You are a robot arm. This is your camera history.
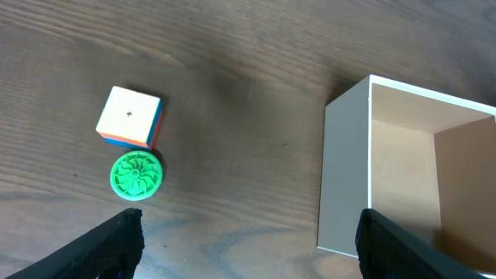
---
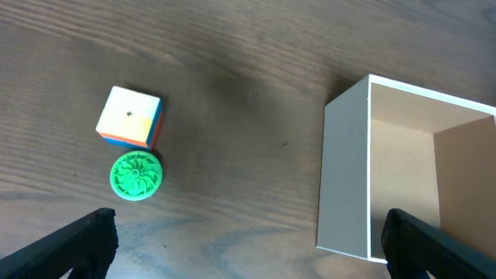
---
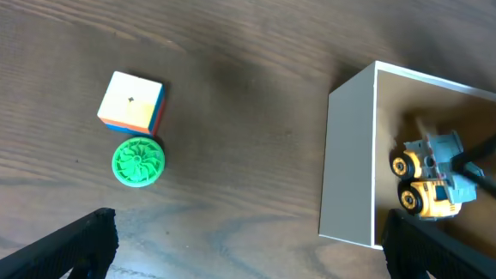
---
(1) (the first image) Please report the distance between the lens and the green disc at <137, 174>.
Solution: approx. 0.287 m
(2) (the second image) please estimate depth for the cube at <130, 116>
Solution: approx. 0.279 m
